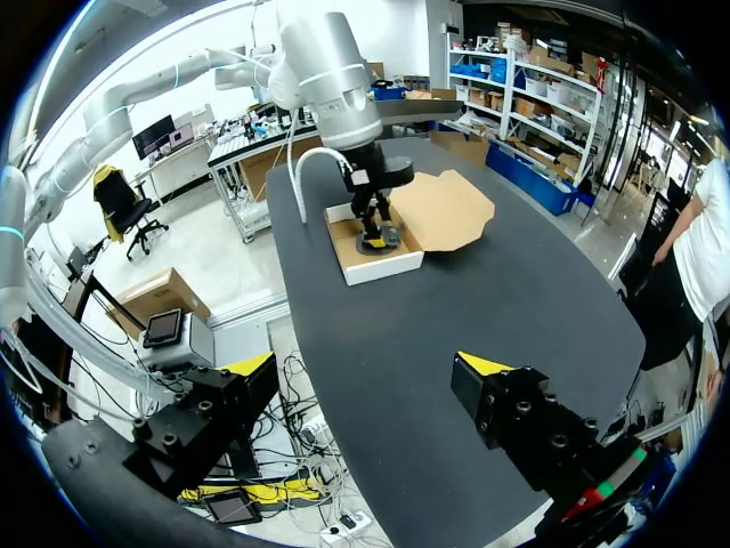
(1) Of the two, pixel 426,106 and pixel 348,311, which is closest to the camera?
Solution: Pixel 348,311.
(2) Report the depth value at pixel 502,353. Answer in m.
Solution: Roughly 0.321 m.
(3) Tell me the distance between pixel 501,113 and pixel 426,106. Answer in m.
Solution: Roughly 1.243 m.
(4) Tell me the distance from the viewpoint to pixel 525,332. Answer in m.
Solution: Roughly 0.337 m.
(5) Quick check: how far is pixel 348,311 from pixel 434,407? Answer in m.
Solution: Roughly 0.203 m.
